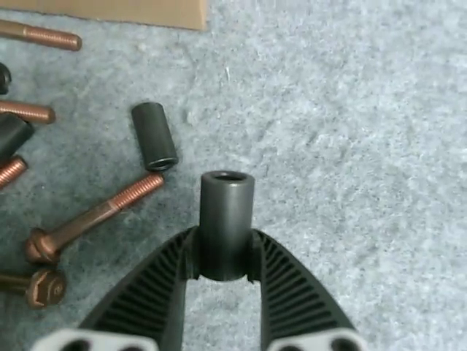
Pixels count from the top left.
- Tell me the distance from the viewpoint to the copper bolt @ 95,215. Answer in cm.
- Close to 17cm.
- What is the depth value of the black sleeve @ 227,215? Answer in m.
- Approximately 0.11m.
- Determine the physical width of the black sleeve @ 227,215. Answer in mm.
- 19mm wide.
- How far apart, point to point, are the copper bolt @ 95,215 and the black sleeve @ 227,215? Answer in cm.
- Approximately 9cm.
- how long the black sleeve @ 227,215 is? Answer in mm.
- 40mm, roughly.
